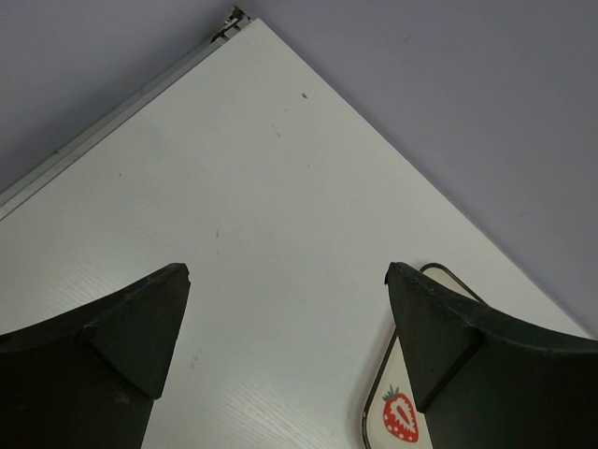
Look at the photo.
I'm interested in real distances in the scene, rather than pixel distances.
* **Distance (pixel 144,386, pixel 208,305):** 264mm.
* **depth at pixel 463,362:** 81mm.
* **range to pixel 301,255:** 429mm.
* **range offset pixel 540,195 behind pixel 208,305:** 136mm.
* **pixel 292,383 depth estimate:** 380mm.
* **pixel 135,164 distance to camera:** 375mm.
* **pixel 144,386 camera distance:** 108mm.
